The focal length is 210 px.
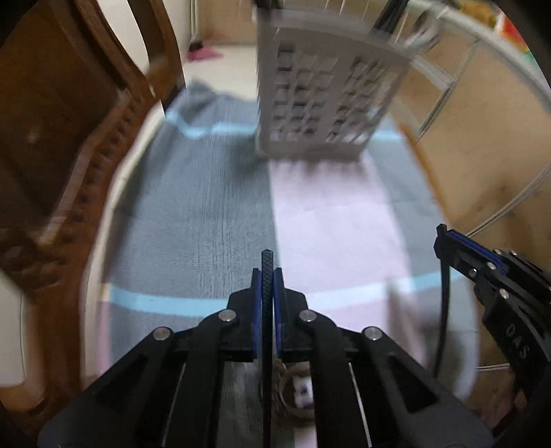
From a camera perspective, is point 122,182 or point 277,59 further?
point 122,182

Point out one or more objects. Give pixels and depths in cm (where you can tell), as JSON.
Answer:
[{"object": "dark wooden chair", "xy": [69, 138]}, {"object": "thin black textured utensil handle", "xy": [267, 310], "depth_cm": 11.3}, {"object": "grey slotted utensil holder", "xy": [320, 93], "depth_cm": 16.0}]

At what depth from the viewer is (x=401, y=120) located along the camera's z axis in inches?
26.44

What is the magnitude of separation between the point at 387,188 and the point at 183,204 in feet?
0.756

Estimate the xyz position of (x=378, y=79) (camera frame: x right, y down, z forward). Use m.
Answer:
(0.100, -0.128, 0.139)

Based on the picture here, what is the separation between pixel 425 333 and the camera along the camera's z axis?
0.472ft

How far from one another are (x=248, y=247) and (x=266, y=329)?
0.085 metres

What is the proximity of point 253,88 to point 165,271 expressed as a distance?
48.07 inches

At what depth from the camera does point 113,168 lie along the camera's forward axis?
0.423 feet

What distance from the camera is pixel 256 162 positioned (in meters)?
0.229

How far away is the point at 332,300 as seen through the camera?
16.6 centimetres

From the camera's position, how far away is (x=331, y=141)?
21.3cm

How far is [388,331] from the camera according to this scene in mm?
151

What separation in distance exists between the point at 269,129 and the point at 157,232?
148 millimetres

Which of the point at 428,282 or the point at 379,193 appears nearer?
the point at 428,282

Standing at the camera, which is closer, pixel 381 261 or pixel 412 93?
pixel 381 261

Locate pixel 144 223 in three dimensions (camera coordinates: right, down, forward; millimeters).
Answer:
(-120, 1, 183)

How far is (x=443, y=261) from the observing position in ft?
0.365
